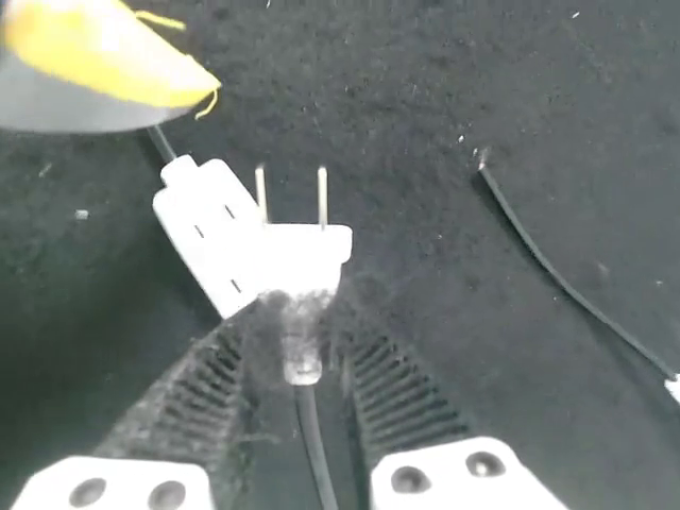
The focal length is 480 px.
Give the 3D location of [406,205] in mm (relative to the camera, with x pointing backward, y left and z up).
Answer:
(-201, -30, 18)

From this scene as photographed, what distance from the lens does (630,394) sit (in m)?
0.223

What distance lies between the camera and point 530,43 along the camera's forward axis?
21.9cm

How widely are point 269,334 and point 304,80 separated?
0.117 meters

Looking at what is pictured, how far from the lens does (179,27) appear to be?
18.1 centimetres

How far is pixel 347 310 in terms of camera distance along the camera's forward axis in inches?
4.64

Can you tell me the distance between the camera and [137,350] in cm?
17.3

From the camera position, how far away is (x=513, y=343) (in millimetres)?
210

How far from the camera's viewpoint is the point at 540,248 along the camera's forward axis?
0.709 ft

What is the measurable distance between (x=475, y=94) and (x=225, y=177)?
0.116 m

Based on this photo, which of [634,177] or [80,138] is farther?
[634,177]

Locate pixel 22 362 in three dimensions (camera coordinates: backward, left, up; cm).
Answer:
(-16.5, 10.6, -3.9)

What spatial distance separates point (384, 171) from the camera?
199 mm

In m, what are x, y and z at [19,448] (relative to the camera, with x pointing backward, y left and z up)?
(-0.162, 0.106, -0.068)

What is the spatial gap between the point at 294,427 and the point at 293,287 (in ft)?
0.308

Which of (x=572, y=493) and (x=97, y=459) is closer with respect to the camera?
(x=97, y=459)

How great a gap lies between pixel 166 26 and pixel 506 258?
16.6cm

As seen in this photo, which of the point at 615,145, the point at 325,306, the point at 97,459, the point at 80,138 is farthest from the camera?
the point at 615,145

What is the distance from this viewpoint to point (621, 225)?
228 mm

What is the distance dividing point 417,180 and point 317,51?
0.216ft

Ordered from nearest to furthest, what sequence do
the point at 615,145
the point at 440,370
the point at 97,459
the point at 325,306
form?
the point at 97,459 → the point at 325,306 → the point at 440,370 → the point at 615,145

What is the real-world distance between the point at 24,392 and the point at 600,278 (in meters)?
0.238

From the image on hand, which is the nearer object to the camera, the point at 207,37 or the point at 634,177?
the point at 207,37
